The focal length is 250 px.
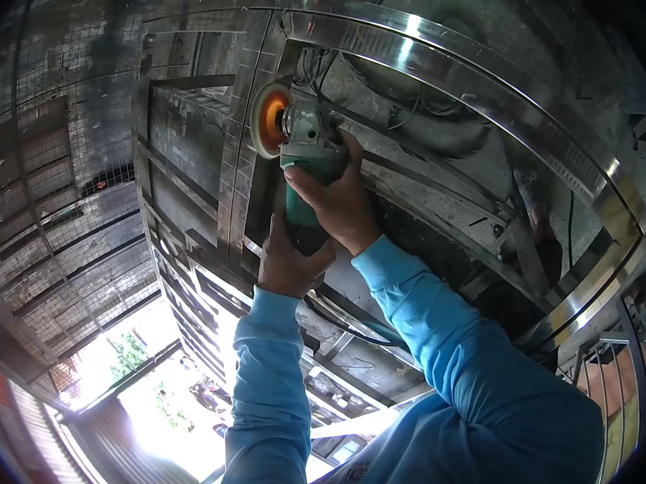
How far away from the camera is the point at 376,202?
1.094 ft

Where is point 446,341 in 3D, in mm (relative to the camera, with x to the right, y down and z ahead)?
(158, 129, 272)

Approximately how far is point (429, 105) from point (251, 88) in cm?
71.6

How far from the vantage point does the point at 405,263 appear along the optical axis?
0.288 meters

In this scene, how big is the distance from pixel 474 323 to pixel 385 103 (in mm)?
857

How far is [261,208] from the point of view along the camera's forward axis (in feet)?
1.410

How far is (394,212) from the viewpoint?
329 mm

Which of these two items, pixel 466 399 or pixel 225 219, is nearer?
pixel 466 399

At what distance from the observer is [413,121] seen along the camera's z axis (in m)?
0.810

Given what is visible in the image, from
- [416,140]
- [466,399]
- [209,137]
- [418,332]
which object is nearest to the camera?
[466,399]

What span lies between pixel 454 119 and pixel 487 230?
44.7 cm

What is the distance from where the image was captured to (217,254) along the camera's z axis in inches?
20.27

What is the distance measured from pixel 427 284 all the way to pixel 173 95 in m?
0.676

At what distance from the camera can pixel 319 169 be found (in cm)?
27.0

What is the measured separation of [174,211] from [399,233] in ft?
2.139

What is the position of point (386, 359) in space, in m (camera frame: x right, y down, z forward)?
(0.136, 0.253, 0.481)

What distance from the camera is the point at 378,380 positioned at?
523mm

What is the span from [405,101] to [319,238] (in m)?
0.769

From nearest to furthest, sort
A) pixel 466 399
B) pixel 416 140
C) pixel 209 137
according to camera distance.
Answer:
pixel 466 399
pixel 209 137
pixel 416 140

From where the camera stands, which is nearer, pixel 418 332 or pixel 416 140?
pixel 418 332

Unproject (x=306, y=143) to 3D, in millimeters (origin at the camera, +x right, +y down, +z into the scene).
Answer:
(-18, -108, 257)

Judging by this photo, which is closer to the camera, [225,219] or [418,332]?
[418,332]

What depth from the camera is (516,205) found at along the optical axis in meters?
0.722
